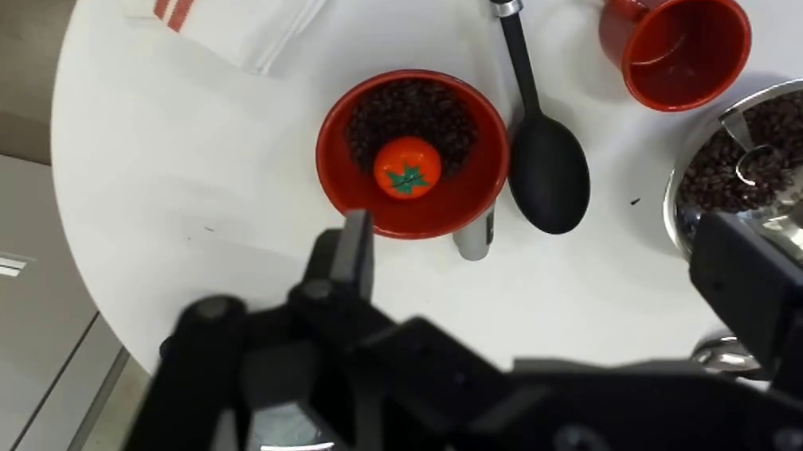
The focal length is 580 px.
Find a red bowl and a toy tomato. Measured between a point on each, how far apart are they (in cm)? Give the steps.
Red bowl: at (425, 217), depth: about 52.4 cm
Toy tomato: at (408, 161), depth: about 51.4 cm
Offset across the image: about 5.2 cm
Depth offset = 52.4 - 51.4 = 1.0 cm
Distance = sqrt(offset across the image^2 + depth offset^2) = sqrt(5.2^2 + 1.0^2) = 5.3 cm
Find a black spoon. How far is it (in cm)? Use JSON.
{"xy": [550, 173], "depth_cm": 53.5}
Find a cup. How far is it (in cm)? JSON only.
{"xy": [673, 30], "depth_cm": 46.4}
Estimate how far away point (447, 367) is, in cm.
8.8
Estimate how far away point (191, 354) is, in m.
0.095
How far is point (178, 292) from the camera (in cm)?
64.6
